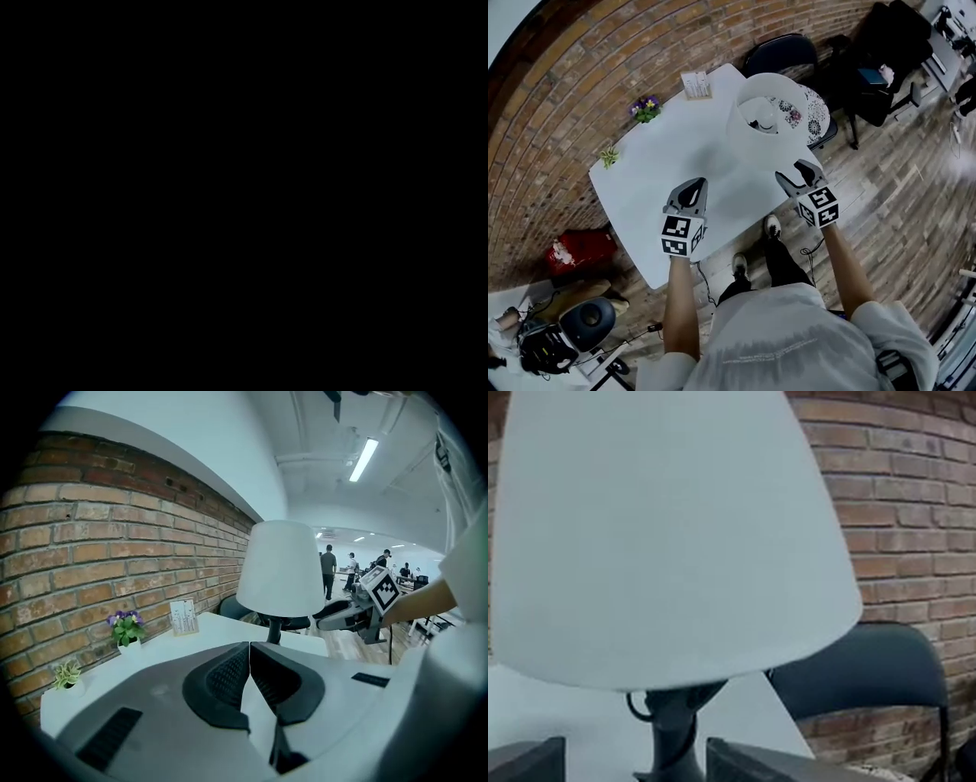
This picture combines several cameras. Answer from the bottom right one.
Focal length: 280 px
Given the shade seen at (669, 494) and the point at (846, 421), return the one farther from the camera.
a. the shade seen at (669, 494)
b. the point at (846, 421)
b
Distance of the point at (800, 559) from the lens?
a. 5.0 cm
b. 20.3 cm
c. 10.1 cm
c
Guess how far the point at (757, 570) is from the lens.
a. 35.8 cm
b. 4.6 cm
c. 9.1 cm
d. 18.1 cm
c
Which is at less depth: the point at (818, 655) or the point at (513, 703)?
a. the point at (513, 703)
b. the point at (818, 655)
a
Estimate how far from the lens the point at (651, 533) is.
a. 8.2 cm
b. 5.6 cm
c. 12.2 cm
a
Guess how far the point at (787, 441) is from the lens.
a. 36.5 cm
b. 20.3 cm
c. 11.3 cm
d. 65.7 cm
c
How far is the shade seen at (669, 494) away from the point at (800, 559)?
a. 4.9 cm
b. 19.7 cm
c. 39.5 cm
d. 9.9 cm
a
